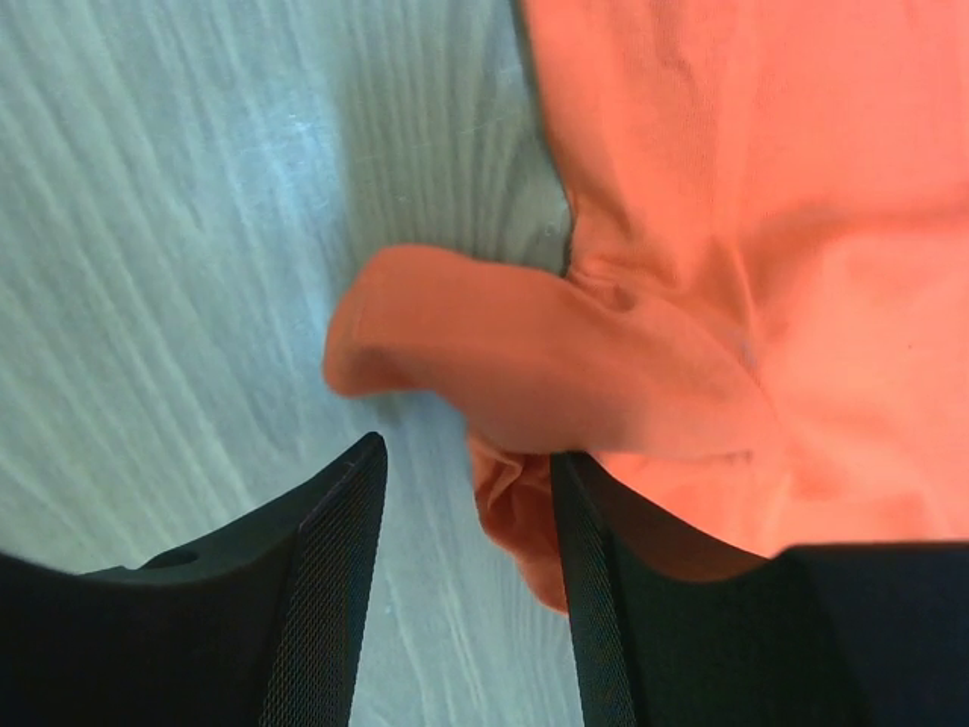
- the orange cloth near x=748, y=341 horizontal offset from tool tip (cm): right: 6.9
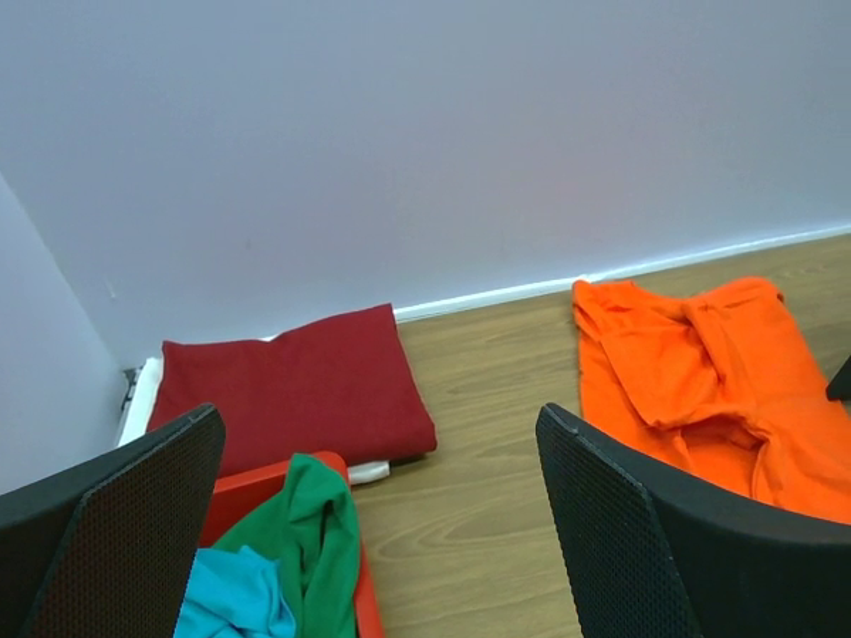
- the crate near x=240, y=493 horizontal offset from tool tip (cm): left: 11.6
